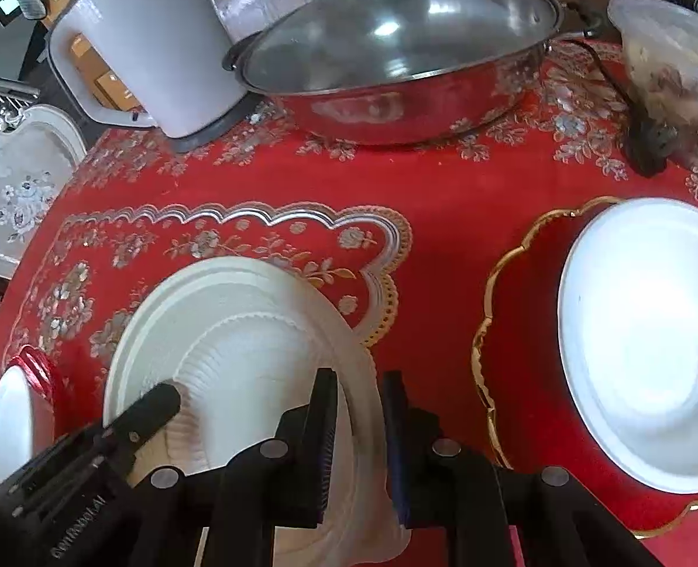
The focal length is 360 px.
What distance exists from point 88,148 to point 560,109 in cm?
102.0

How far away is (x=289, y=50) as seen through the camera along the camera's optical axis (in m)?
0.288

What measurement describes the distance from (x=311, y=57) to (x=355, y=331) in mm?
267

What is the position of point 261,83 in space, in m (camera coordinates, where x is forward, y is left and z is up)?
(0.249, 0.070, 0.159)

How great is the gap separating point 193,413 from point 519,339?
173mm

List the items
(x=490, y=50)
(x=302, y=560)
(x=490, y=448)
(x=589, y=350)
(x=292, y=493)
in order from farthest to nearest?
(x=490, y=50) → (x=490, y=448) → (x=589, y=350) → (x=302, y=560) → (x=292, y=493)

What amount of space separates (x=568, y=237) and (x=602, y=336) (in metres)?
0.076

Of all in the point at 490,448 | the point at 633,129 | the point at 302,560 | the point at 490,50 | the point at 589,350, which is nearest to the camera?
the point at 302,560

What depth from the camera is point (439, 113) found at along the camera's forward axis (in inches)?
8.02

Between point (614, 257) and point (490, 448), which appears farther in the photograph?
point (490, 448)

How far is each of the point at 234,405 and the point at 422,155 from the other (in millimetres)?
206

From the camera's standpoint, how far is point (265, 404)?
162 millimetres

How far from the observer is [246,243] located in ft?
0.858

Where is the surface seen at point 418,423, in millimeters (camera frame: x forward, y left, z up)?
(91, -19, -38)

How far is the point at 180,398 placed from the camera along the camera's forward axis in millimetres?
167

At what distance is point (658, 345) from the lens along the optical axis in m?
0.133

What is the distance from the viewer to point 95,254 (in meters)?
0.349

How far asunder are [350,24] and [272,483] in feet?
1.240

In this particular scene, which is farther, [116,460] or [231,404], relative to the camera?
[231,404]

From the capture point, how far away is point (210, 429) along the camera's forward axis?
0.165m

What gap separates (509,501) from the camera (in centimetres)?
6.6

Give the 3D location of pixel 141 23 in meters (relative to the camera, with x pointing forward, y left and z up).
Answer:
(0.235, 0.201, 0.251)

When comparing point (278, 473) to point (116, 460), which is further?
point (116, 460)
